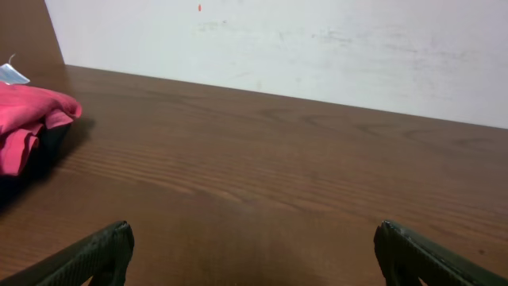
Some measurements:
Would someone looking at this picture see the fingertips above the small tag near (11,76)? No.
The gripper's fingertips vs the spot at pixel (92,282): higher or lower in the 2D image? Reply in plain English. The gripper's fingertips are higher in the 2D image.
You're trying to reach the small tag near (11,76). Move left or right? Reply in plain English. To bring the tool in line with the small tag near (11,76), nudge it left.
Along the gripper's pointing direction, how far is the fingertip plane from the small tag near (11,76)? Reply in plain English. The small tag near (11,76) lies ahead of the gripper tips, along the gripper axis, by 28 centimeters.
